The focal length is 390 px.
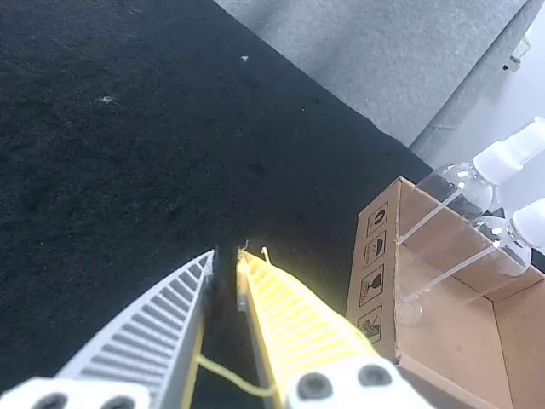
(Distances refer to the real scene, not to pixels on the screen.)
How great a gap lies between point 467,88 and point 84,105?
1.895ft

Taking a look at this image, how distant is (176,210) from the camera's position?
0.811ft

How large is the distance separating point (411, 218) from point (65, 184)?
245 millimetres

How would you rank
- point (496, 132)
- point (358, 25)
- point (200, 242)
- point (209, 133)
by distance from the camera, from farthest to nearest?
point (496, 132), point (358, 25), point (209, 133), point (200, 242)

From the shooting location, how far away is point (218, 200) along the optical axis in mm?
268

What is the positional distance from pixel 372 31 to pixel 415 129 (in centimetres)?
18.1

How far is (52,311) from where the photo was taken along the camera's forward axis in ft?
0.594

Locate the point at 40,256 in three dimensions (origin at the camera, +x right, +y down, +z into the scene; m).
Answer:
(-0.110, 0.027, 0.193)

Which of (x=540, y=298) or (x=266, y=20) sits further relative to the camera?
(x=266, y=20)

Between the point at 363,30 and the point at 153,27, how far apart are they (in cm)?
34.2

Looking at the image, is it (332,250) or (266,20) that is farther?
(266,20)

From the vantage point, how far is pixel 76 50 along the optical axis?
11.28 inches

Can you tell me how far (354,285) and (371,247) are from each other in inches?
1.20

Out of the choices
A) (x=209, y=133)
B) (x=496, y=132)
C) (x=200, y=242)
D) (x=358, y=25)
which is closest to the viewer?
(x=200, y=242)

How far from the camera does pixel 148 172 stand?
254mm

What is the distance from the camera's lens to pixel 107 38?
311mm

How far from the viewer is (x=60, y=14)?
0.987 feet

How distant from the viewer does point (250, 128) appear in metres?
0.334

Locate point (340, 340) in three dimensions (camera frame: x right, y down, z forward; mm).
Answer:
(18, 33, 91)

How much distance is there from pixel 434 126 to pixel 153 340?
2.212 feet

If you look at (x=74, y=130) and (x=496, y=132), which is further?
(x=496, y=132)

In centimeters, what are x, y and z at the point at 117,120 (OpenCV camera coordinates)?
(-10.0, -5.6, 26.7)

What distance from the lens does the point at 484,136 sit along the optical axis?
1593mm
